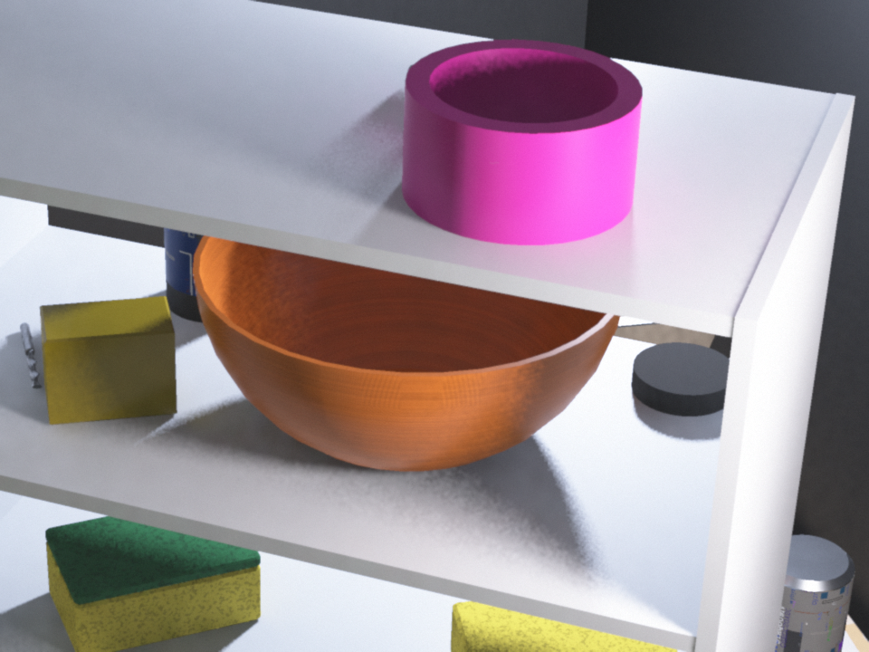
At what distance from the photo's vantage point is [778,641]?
1.211m

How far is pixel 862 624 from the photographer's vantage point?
1.395m

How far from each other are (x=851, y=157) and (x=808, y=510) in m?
0.262

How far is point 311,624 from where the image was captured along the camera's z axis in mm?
1099

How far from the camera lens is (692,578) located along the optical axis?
894 millimetres

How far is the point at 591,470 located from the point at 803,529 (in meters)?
0.541

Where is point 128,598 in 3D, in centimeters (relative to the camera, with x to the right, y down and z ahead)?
(-15.3, 13.6, 105.8)

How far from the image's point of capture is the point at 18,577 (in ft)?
3.691

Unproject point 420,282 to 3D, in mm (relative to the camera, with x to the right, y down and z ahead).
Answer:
(-7, -21, 1048)

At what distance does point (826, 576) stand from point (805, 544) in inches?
1.23

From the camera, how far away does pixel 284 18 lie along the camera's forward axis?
1.031m

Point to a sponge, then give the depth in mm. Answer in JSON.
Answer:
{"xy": [146, 583], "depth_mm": 1058}

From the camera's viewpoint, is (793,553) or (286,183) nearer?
(286,183)

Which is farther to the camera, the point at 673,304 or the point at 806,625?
the point at 806,625

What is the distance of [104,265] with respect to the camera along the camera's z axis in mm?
1118

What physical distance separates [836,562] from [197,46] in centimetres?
48.0

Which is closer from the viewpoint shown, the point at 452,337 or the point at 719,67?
the point at 452,337

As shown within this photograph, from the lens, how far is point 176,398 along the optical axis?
39.55 inches

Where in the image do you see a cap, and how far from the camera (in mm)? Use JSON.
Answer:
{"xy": [681, 378], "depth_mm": 1013}
